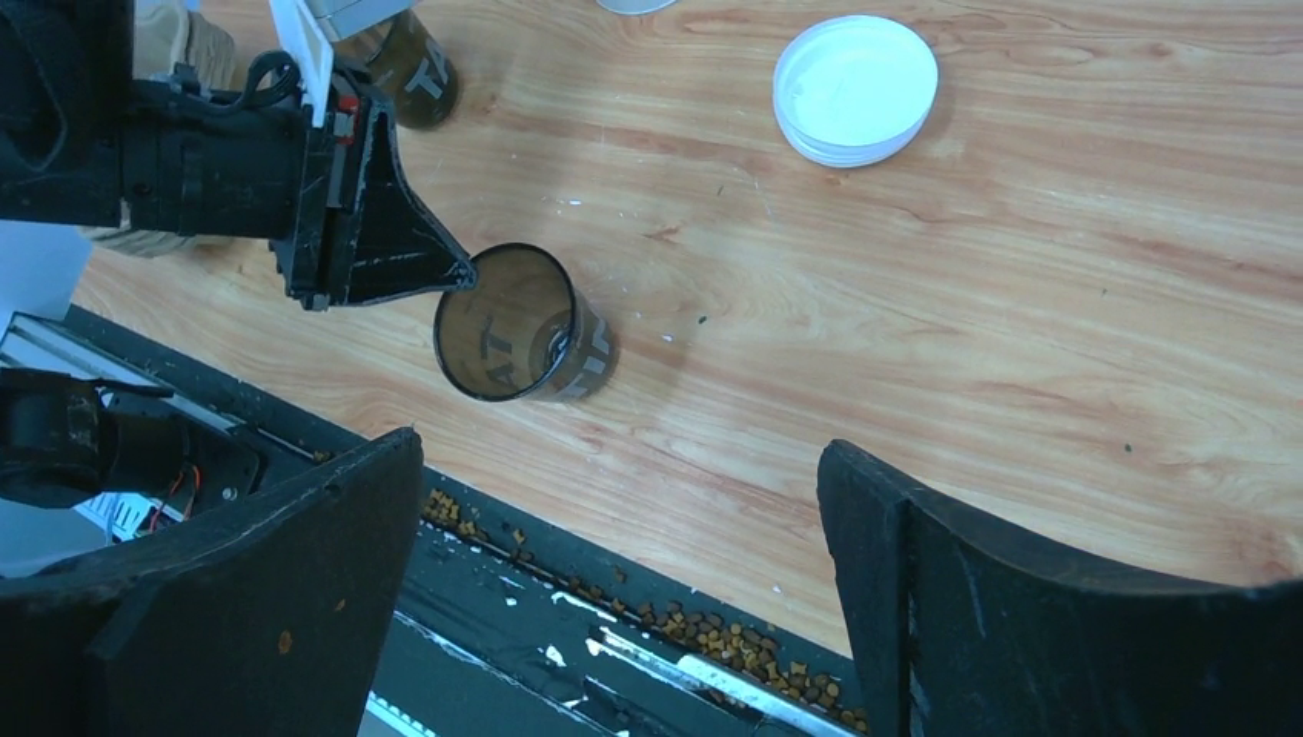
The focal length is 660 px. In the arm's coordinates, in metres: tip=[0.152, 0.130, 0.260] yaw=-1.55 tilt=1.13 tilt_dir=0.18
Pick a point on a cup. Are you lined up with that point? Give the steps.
Cup: at (523, 337)
Spot straight below the gripper: (780, 487)
Error right in the picture ~ -0.155 m
Error up in the picture ~ 0.098 m
Picture right, in the arm's axes = (cos(yaw), sin(yaw)) = (cos(-1.55), sin(-1.55)) = (0.021, -1.000)
Picture up, in the arm's axes = (-sin(yaw), cos(yaw)) = (1.000, 0.021)
Move = error right * picture right + error up * picture up = -0.155 * (0.021, -1.000) + 0.098 * (1.000, 0.021) = (0.095, 0.157) m
New position = tip + move = (0.152, 0.130) + (0.095, 0.157) = (0.247, 0.287) m
Distance to move = sqrt(0.095**2 + 0.157**2) = 0.184 m
Lined up (within 0.02 m)? 0.184 >= 0.02, so no
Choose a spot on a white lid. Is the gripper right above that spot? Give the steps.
White lid: at (856, 65)
Spot straight below the gripper: (780, 487)
Error right in the picture ~ 0.062 m
Error up in the picture ~ 0.246 m
Picture right, in the arm's axes = (cos(yaw), sin(yaw)) = (cos(-1.55), sin(-1.55)) = (0.021, -1.000)
Picture up, in the arm's axes = (-sin(yaw), cos(yaw)) = (1.000, 0.021)
Move = error right * picture right + error up * picture up = 0.062 * (0.021, -1.000) + 0.246 * (1.000, 0.021) = (0.247, -0.057) m
New position = tip + move = (0.152, 0.130) + (0.247, -0.057) = (0.399, 0.073) m
Distance to move = sqrt(0.247**2 + (-0.057)**2) = 0.253 m
Lined up (within 0.02 m)? 0.253 >= 0.02, so no
